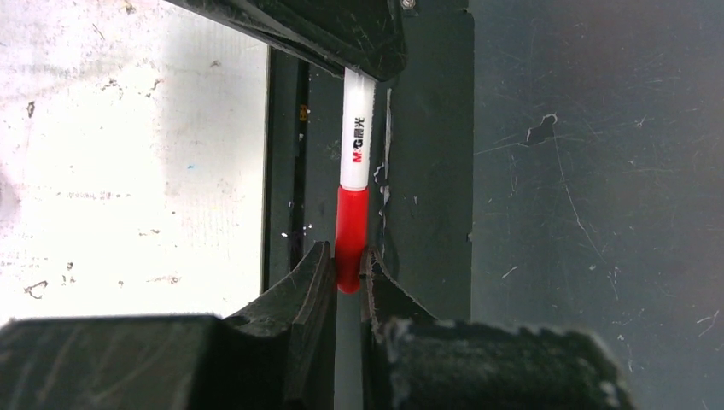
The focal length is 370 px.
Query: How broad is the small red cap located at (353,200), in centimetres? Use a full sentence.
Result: The breadth of the small red cap located at (353,200) is about 1.1 centimetres.
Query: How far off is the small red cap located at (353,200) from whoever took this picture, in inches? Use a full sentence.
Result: The depth of the small red cap located at (353,200) is 5.2 inches.
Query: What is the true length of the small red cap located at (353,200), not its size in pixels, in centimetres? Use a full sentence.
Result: Lengthwise, the small red cap located at (353,200) comes in at around 3.6 centimetres.
